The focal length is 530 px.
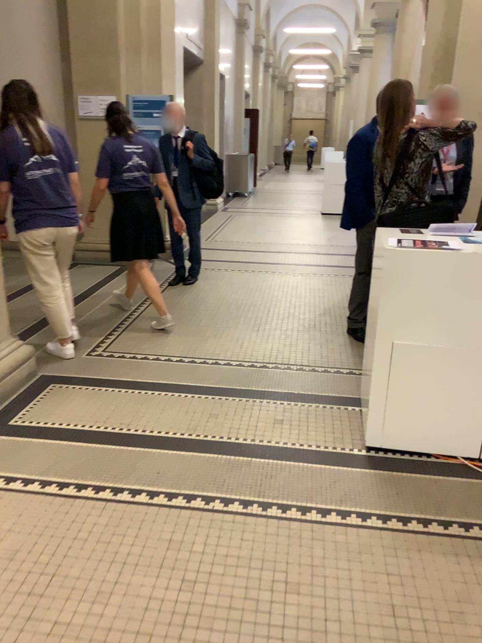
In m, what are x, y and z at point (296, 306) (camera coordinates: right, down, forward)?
(0.49, -0.07, 4.66)

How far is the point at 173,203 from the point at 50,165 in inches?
48.3

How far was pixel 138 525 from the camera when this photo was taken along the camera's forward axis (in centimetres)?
205

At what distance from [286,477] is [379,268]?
100cm

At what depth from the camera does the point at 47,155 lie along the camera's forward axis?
3.16 m

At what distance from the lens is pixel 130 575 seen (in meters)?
1.83

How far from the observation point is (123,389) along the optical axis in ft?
10.4

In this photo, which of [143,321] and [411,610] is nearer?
[411,610]

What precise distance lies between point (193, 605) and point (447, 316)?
5.03 feet

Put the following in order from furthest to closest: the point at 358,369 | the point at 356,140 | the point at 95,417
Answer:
the point at 356,140, the point at 358,369, the point at 95,417

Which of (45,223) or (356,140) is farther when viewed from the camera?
(356,140)

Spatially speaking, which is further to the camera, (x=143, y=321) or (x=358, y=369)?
(x=143, y=321)

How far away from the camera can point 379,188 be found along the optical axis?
126 inches

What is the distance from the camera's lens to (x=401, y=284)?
2326mm

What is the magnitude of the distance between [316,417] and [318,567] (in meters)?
1.08

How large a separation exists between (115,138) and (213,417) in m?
2.15

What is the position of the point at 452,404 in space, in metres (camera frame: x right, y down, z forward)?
(0.97, 0.41, 2.45)

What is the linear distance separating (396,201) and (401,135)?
36cm

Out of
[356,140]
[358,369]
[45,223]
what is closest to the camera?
[45,223]

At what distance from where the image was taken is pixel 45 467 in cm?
236

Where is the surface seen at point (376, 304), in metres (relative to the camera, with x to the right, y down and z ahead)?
(0.61, -0.05, 2.38)

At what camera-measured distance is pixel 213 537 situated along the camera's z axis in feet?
6.56

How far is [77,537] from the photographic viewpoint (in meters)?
1.99
